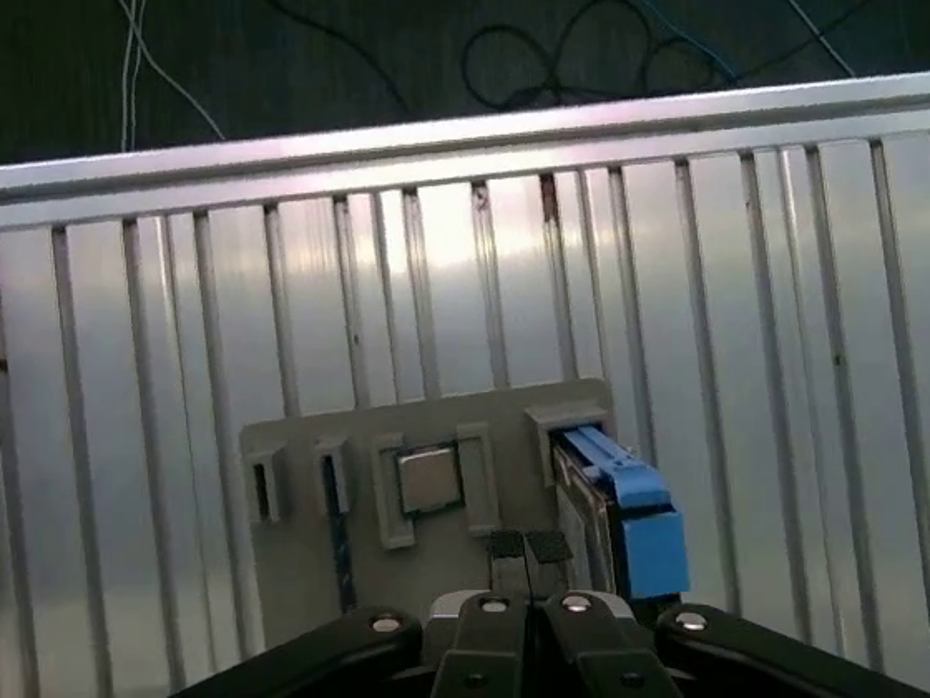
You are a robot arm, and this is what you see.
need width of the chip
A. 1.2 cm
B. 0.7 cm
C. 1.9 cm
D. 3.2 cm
D
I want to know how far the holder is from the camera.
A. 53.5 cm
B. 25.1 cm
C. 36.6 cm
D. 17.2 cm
C
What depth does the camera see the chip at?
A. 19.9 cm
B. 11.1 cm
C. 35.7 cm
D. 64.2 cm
C
